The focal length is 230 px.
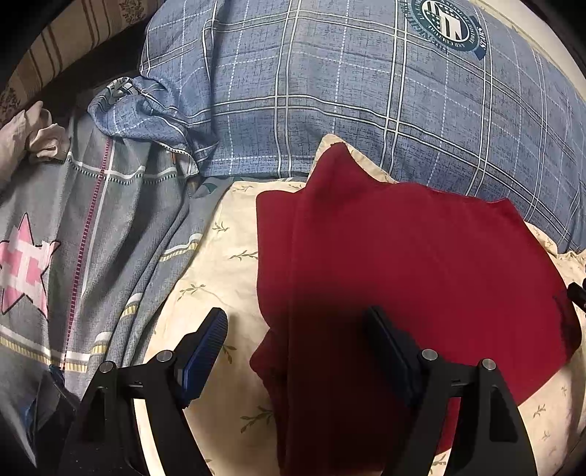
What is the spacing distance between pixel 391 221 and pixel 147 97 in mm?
351

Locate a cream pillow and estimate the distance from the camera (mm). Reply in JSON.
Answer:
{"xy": [216, 278], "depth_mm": 158}

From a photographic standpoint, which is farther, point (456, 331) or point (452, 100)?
point (452, 100)

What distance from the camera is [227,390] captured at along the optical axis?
10.3 centimetres

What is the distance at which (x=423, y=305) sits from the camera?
12.0 cm

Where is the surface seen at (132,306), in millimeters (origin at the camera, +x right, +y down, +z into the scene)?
(-127, 44, 137)

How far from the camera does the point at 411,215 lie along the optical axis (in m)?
0.171

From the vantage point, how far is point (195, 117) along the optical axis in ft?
0.819

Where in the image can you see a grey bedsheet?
(55, 227)

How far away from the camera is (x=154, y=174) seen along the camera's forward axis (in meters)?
0.225

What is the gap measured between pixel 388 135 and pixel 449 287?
0.209 meters

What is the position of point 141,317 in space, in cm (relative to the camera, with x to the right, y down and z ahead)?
(-11.5, 5.1, 13.3)

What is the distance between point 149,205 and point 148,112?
15.2 centimetres

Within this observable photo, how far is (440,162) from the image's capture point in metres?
0.246

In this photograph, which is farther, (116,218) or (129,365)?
(116,218)

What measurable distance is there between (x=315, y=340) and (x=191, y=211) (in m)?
0.187

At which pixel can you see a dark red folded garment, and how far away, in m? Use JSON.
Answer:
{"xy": [402, 264], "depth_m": 0.138}

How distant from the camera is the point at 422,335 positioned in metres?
0.109

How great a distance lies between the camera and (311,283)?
12.4 cm
